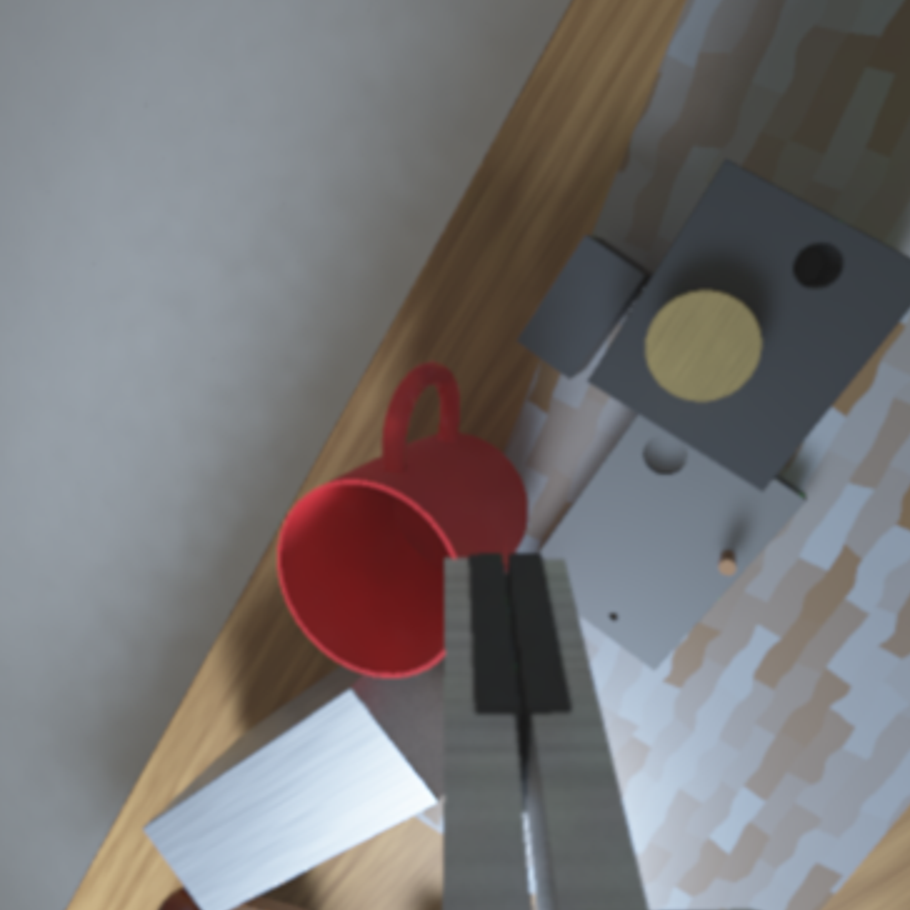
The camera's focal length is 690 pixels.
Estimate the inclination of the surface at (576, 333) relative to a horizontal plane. around 0°
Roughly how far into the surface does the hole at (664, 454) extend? around 5 mm
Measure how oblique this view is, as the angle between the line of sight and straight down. around 27°
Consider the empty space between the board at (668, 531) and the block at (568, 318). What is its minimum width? around 32 mm
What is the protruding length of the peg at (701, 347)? around 7 mm
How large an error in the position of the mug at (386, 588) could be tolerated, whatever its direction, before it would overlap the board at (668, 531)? around 9 mm
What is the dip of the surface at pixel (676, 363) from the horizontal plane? around 0°
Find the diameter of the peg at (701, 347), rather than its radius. around 37 mm
